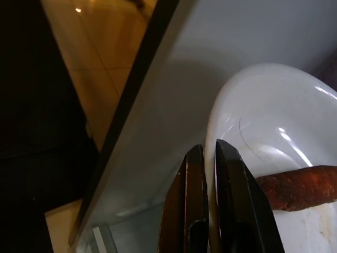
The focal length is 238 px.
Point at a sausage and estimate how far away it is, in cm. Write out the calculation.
Pixel: (306, 188)
Edge pixels: (302, 168), (310, 207)
Span in the image = sqrt((310 - 302)^2 + (207 - 168)^2) = 40 px
Physical span: about 2.3 cm
Depth = focal length * physical span / span in the image = 238 * 2.3 / 40 = 13.7 cm
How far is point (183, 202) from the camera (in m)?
0.072
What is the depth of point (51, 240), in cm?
65.7
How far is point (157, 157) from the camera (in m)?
0.353
